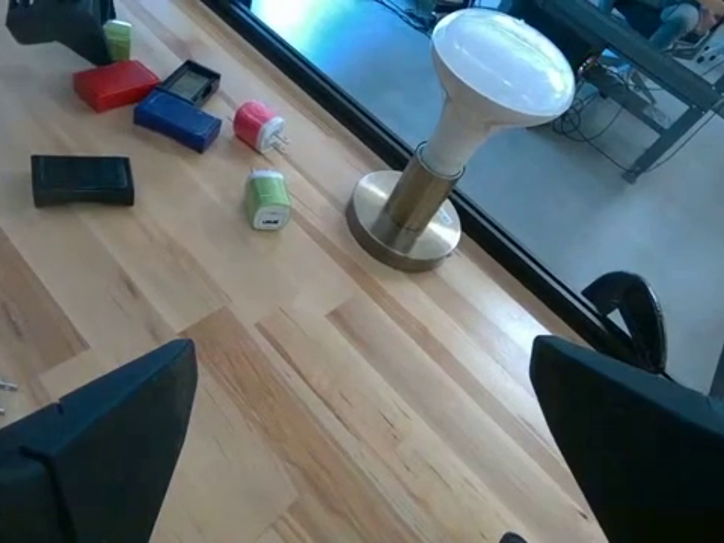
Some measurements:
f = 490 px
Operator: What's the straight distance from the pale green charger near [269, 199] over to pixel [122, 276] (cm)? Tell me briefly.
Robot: Somewhere around 11.4 cm.
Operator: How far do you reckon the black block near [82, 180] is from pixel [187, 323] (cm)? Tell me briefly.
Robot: Close to 12.2 cm.
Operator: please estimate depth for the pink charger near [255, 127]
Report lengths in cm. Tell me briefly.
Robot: Looks like 40.4 cm.
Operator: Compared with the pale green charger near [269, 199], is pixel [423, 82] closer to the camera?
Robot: no
